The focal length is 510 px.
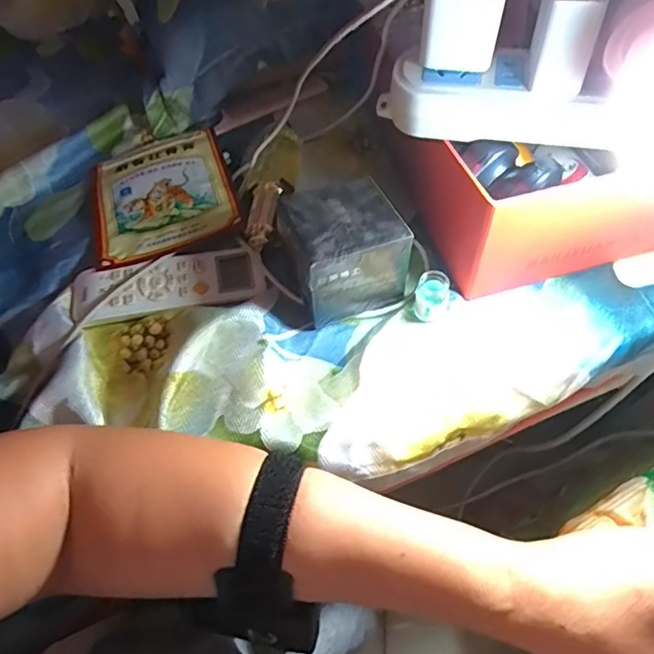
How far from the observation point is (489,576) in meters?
0.228

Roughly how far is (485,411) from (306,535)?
0.152 m

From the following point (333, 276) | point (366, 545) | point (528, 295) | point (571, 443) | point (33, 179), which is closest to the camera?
point (366, 545)

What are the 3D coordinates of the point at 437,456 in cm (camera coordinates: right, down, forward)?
(7.4, 8.6, 34.1)

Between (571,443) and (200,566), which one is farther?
(571,443)

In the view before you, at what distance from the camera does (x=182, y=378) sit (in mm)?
315

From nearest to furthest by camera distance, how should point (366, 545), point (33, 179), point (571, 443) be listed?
point (366, 545), point (33, 179), point (571, 443)

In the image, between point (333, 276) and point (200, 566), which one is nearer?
point (200, 566)

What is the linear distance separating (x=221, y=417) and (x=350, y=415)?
8.0 cm

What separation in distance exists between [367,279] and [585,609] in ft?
0.678

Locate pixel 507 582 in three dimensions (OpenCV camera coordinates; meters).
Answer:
(0.080, 0.113, 0.227)

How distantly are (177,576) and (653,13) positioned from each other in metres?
0.353

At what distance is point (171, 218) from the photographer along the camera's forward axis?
15.60 inches

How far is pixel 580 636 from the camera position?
0.217 meters

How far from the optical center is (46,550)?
22.7 cm

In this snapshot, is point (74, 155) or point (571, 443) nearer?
point (74, 155)

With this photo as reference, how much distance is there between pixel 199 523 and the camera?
231 millimetres

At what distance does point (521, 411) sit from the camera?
13.22 inches

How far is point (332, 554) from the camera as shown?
23.6 centimetres

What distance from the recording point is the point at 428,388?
336 millimetres

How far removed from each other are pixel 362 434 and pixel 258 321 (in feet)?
0.322

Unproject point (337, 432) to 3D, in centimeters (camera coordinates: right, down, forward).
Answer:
(0.6, 6.5, 31.3)

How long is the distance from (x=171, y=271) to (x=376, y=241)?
15.2 centimetres
